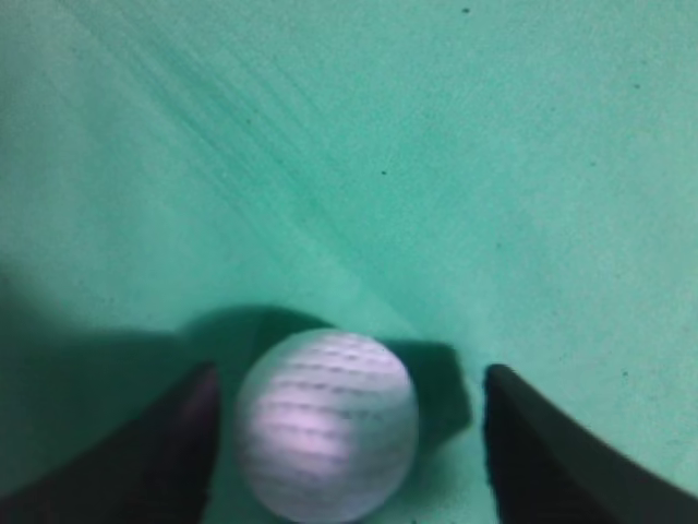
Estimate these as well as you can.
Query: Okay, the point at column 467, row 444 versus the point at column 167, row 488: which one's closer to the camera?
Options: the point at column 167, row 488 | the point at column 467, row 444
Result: the point at column 167, row 488
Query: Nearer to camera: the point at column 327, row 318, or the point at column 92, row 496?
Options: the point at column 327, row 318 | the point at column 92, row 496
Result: the point at column 92, row 496
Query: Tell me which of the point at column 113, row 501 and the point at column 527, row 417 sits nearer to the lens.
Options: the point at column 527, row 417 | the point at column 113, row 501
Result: the point at column 113, row 501
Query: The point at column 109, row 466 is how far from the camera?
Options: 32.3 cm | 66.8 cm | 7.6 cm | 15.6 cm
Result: 7.6 cm
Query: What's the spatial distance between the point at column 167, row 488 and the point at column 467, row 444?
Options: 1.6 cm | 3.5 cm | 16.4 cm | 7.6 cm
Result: 7.6 cm
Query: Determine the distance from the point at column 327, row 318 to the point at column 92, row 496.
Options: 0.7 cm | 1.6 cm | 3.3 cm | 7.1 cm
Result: 7.1 cm
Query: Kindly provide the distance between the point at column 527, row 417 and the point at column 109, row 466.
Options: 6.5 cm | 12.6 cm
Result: 6.5 cm
